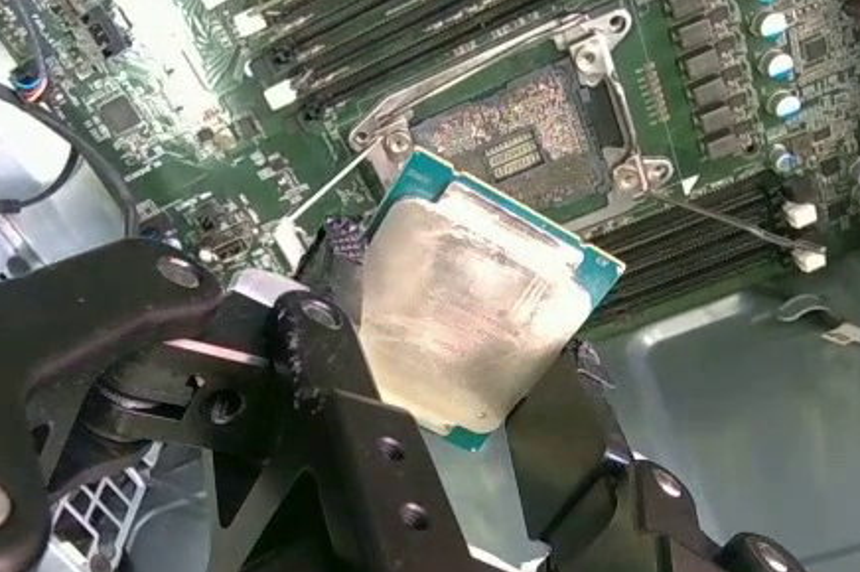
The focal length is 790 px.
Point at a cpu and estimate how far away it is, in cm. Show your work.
Location: (480, 312)
Edges: (371, 221), (547, 367)
Size in pixels = sqrt((547 - 371)^2 + (367 - 221)^2) = 229 px
Real size ≈ 4.4 cm
Distance from the camera = focal length * real size / size in pixels = 790 * 4.4 / 229 = 15.2 cm
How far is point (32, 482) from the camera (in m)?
0.065
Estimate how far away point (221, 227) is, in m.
0.302
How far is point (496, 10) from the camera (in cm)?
25.3
